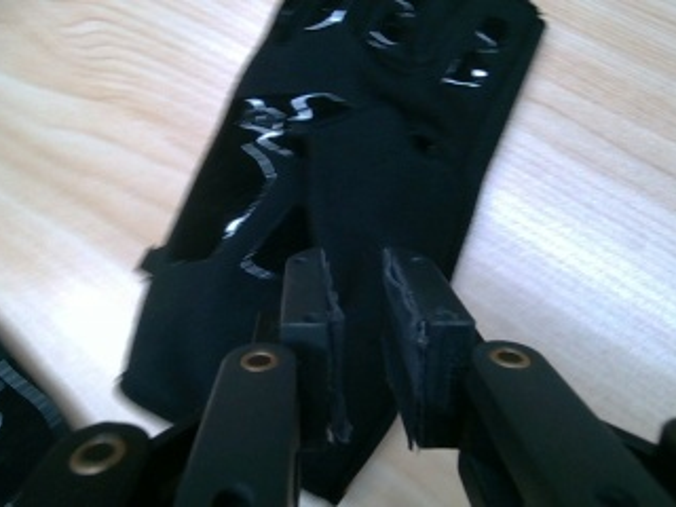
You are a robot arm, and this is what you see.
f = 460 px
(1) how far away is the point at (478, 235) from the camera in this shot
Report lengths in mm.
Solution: Around 156 millimeters.
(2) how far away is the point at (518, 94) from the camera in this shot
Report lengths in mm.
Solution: Around 166 millimeters.
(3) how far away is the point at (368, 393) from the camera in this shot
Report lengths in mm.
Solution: Around 130 millimeters.
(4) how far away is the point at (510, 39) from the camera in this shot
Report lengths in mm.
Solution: Around 168 millimeters.
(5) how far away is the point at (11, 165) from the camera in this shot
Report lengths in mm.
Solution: Around 190 millimeters.
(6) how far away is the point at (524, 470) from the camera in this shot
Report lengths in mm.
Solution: Around 54 millimeters.
